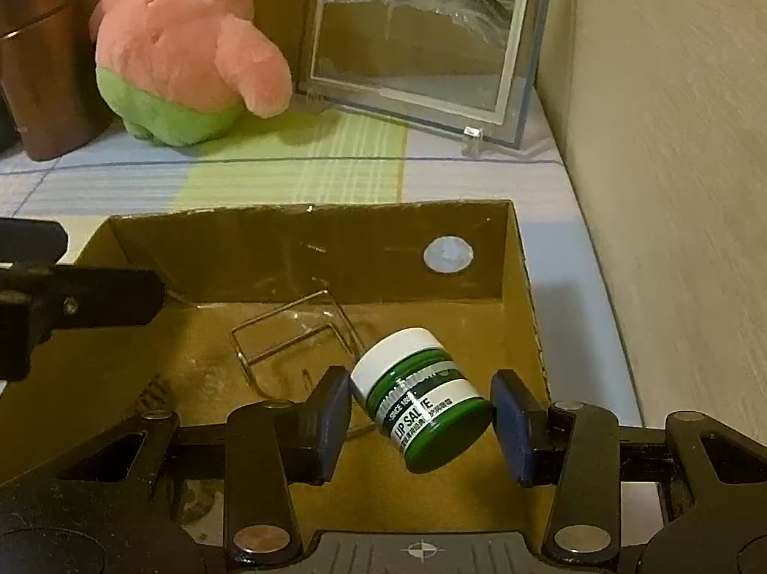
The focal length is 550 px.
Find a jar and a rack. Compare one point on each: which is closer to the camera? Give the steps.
Jar: pixel (420, 399), depth ~ 12.6 cm
Rack: pixel (292, 337), depth ~ 27.7 cm
Depths: 12.6 < 27.7
Closer to the camera: jar
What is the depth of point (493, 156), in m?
0.40
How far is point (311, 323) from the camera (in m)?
0.28
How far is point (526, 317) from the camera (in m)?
0.21
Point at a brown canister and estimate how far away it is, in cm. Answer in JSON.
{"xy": [36, 60], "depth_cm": 39.6}
